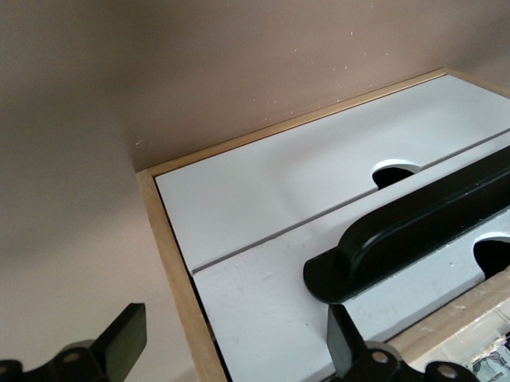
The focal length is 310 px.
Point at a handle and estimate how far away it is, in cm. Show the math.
Pixel: (414, 231)
Edge pixels: (398, 199), (429, 253)
Apparent span = sqrt((429 - 398)^2 + (253 - 199)^2) = 62 px
Real span ≈ 3.8 cm
Depth = focal length * real span / apparent span = 310 * 3.8 / 62 = 19.0 cm
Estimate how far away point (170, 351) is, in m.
0.464
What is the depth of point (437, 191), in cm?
18.1
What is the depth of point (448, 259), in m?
0.180
